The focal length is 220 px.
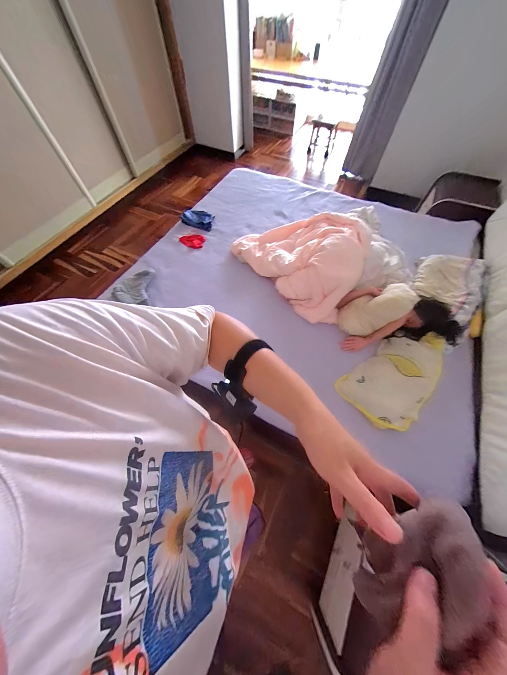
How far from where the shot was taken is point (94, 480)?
172 millimetres

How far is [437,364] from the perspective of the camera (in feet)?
3.584

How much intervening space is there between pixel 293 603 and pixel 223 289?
5.434 ft

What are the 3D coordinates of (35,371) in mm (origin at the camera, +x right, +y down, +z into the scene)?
(-163, 26, 165)

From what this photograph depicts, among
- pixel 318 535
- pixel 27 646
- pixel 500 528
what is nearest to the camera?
pixel 27 646

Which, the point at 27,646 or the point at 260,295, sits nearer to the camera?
the point at 27,646

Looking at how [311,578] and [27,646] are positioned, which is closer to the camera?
[27,646]

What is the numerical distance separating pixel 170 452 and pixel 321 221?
1401mm

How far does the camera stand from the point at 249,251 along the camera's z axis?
1.398 m

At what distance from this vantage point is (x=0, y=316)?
0.555 feet

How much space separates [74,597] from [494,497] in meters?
1.214

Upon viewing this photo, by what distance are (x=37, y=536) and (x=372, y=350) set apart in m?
1.221

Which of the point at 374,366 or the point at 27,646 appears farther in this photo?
the point at 374,366

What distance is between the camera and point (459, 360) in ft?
3.586

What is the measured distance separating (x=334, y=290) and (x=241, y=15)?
2.144m

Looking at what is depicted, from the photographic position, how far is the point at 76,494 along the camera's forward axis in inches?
6.28

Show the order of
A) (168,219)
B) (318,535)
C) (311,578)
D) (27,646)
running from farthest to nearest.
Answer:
(168,219) > (318,535) > (311,578) > (27,646)

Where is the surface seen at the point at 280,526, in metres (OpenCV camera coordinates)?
(0.157, 1.079, 1.260)

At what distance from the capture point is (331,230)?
3.733 feet

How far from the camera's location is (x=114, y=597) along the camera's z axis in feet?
0.542

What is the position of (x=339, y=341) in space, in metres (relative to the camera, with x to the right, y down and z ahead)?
(0.463, 0.021, 1.186)

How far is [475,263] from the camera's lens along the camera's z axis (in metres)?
1.222

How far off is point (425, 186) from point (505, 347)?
6.081 feet
